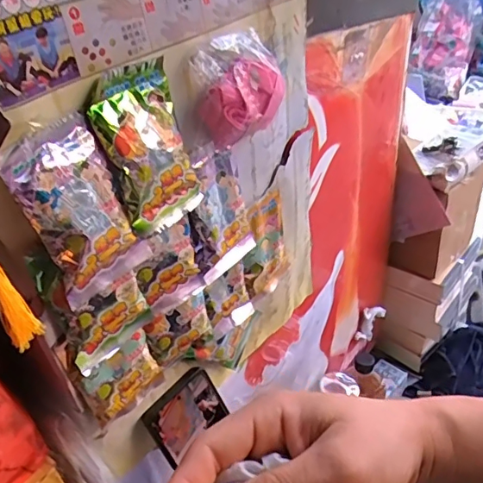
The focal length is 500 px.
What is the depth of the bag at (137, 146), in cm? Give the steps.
Endpoints: (117, 67), (165, 229)
Actual size ~ 11.7 cm
Apparent size = sqrt((165 - 117)**2 + (229 - 67)**2) = 169 px
Depth = focal length * actual size / apparent size = 500 * 11.7 / 169 = 34.6 cm
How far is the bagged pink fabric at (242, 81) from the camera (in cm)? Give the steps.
Endpoints: (211, 39), (260, 129)
Actual size ~ 8.0 cm
Apparent size = sqrt((260 - 211)**2 + (129 - 39)**2) = 102 px
Depth = focal length * actual size / apparent size = 500 * 8.0 / 102 = 39.2 cm
